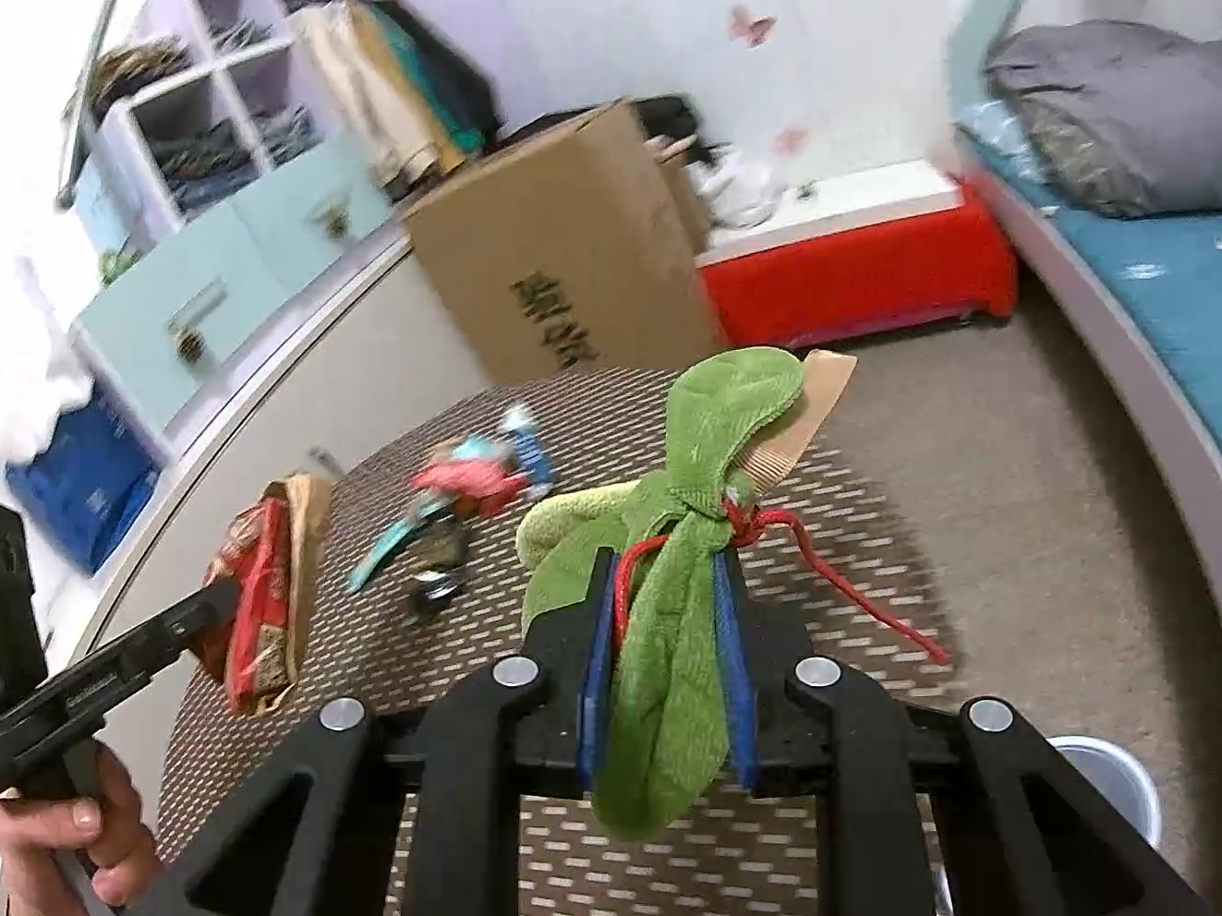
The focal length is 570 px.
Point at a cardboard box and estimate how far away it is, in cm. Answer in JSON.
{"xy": [559, 250], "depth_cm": 100.8}
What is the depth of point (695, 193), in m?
1.342
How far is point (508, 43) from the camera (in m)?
1.282
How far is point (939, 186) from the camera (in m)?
1.197
